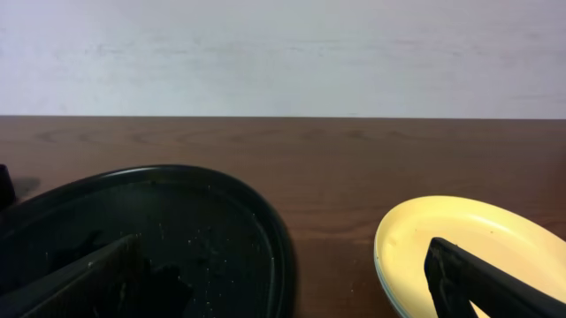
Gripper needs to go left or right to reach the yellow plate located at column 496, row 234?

right

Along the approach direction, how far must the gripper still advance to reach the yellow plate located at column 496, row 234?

17.7 centimetres

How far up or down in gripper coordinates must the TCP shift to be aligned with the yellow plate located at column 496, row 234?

down 13.4 centimetres

